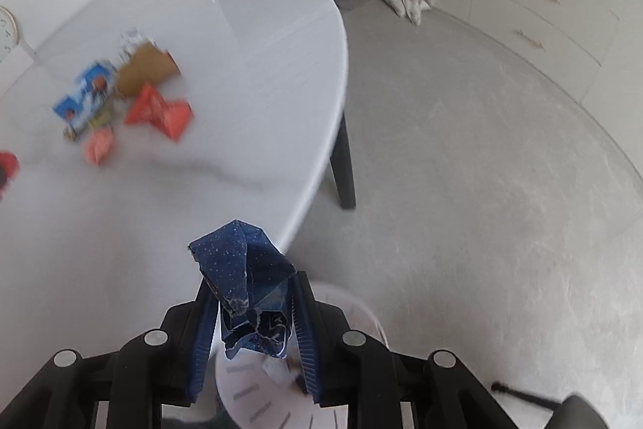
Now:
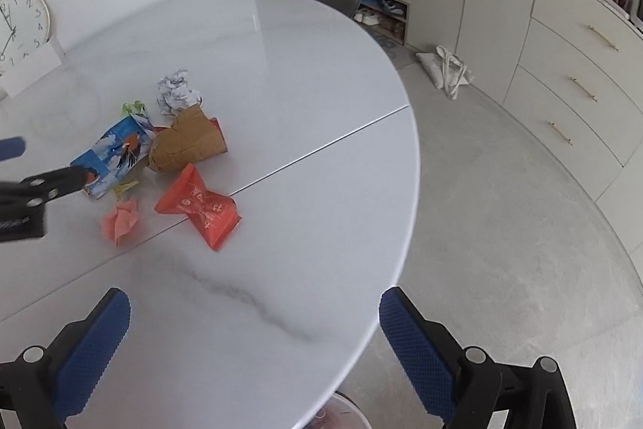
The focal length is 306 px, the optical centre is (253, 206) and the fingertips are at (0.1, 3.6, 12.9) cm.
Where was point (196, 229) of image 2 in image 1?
[159, 130]
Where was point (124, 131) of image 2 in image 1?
[93, 76]
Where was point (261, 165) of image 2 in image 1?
[210, 76]
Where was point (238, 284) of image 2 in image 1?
[197, 160]
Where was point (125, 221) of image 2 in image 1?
[103, 144]
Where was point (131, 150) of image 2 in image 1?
[100, 87]
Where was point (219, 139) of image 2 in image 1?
[169, 63]
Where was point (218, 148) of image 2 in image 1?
[170, 69]
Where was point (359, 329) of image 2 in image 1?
[306, 168]
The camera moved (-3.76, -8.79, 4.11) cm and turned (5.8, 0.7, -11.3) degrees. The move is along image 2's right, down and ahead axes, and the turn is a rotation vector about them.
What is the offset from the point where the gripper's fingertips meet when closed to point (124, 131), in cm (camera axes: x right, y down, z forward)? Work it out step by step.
Same point in image 1: (93, 76)
Lens distortion: too large to triangulate
Depth by eye ~ 28.3 cm
Right of the camera ~ -13.1 cm
Down from the camera ~ -7.6 cm
From the fingertips = (right, down, depth) - fingertips = (-13.1, -7.6, 28.3) - (0.1, 3.6, 12.9) = (-13.2, -11.2, 15.4) cm
Between the fingers? no
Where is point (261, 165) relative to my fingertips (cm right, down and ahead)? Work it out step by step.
Same point in image 1: (210, 76)
Lens distortion: too large to triangulate
Depth by eye ~ 30.9 cm
Right of the camera = (x - centre x) * depth / focal length = (261 - 253) * 30.9 / 306 = 0.8 cm
Down from the camera = (y - centre y) * depth / focal length = (165 - 206) * 30.9 / 306 = -4.1 cm
From the fingertips = (right, down, depth) - fingertips = (0.8, -4.1, 30.9) - (0.1, 3.6, 12.9) = (0.7, -7.7, 18.0) cm
Between the fingers? no
